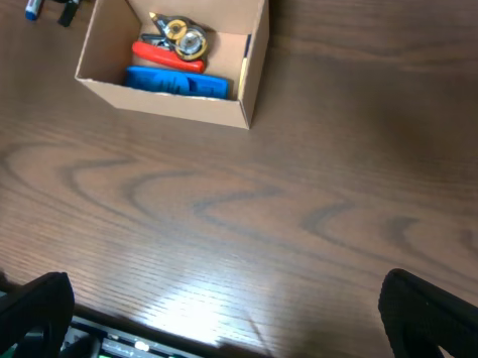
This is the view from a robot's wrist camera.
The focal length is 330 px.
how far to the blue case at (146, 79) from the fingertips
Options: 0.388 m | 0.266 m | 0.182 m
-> 0.388 m
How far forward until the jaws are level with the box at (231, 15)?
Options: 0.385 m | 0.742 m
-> 0.385 m
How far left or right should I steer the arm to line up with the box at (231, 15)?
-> 0.008 m to the right
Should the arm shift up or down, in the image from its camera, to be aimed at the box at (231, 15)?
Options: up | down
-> up
